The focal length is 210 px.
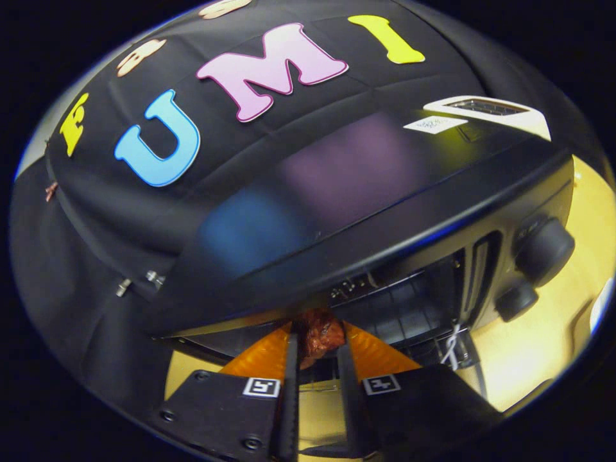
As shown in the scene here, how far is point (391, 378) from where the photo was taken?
0.06 meters

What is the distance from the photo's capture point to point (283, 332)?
0.12m

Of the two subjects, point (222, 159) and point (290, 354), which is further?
point (222, 159)

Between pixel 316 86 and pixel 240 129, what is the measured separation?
248 millimetres

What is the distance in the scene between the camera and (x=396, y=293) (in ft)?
0.67

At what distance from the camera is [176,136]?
1.609 ft

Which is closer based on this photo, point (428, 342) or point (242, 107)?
point (428, 342)

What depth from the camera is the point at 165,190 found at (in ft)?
1.92

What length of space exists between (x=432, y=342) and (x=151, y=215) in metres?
0.85

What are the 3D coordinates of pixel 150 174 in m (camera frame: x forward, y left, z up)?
(0.545, 0.538, 0.227)

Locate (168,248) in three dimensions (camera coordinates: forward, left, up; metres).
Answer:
(0.683, 0.540, -0.072)

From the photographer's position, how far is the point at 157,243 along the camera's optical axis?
26.03 inches

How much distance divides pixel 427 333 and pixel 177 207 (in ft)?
2.49

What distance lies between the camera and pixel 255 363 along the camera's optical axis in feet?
0.27

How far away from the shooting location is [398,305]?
7.64 inches

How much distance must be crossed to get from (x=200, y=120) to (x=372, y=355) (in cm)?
68.8

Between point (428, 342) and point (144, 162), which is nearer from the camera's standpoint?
point (428, 342)

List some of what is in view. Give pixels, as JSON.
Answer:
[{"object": "toaster oven", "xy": [358, 212]}, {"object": "pale yellow table", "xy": [538, 346]}]
